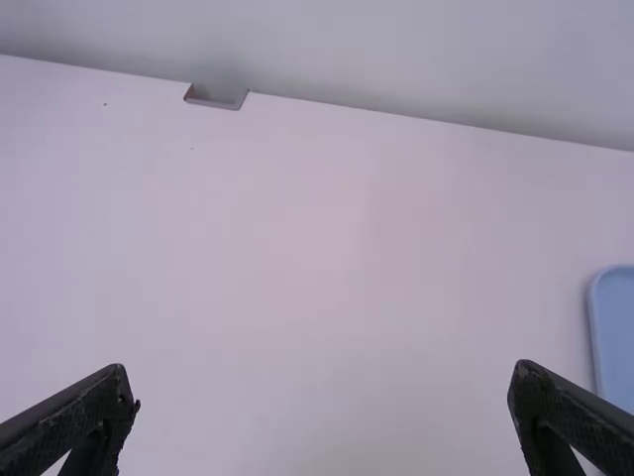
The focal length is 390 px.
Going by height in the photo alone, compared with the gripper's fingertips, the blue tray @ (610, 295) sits higher.
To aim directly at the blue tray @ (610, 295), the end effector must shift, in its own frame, down.
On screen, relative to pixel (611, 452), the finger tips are higher.
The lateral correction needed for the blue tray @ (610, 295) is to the right.
